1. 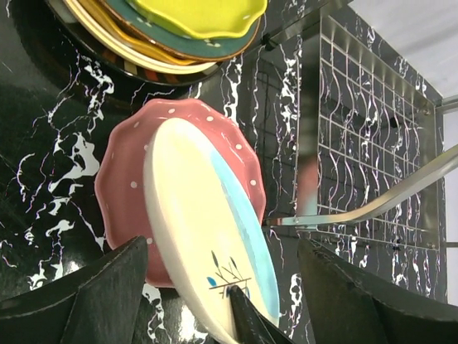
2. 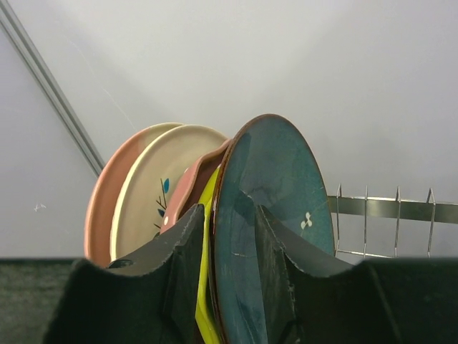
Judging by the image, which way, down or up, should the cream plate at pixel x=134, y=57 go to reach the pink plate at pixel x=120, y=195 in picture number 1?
down
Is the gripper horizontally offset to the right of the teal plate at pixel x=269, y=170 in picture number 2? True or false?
false
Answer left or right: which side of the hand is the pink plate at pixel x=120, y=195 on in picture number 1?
left
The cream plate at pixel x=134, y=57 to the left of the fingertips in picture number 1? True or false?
true
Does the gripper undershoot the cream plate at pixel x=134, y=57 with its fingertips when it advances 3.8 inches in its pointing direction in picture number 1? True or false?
true
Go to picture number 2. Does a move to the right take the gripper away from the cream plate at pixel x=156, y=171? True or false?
true
